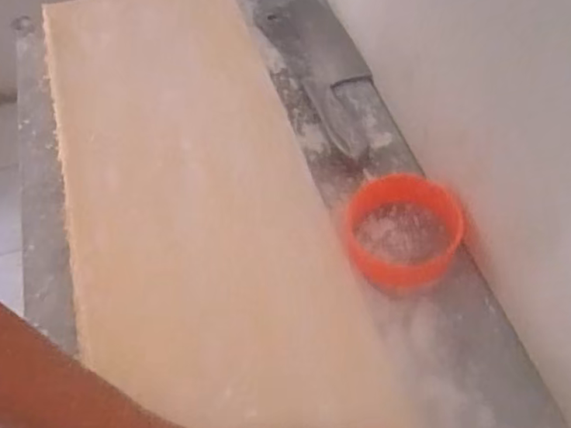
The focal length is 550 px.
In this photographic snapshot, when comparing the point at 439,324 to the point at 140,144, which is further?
the point at 140,144

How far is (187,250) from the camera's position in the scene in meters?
0.501

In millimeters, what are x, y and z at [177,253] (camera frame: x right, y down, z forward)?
(-99, 36, 499)

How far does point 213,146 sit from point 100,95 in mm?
147

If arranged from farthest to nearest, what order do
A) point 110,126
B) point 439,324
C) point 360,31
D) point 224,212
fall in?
point 360,31 → point 110,126 → point 224,212 → point 439,324

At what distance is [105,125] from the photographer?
1.905 ft

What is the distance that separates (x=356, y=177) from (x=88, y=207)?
26.0 centimetres

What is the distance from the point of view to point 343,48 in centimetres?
64.8

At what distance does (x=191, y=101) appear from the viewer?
607 mm

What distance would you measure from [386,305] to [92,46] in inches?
17.69

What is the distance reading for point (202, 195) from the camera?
0.534 m

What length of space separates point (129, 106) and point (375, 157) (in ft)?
0.890

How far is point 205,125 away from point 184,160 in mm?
50

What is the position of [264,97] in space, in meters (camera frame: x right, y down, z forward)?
(-0.023, -0.127, 0.593)

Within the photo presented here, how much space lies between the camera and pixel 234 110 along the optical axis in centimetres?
59.4

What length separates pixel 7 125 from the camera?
162.9 centimetres

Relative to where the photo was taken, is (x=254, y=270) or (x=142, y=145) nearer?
(x=254, y=270)

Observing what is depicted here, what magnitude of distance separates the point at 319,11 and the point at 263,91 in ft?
0.549

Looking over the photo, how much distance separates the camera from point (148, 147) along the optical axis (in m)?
0.568

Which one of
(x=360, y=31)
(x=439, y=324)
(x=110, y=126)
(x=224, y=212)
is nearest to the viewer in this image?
(x=439, y=324)

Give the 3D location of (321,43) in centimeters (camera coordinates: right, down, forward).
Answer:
(4.4, -20.7, 66.3)

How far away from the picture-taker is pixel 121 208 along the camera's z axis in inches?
20.67

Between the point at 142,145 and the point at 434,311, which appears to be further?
the point at 142,145
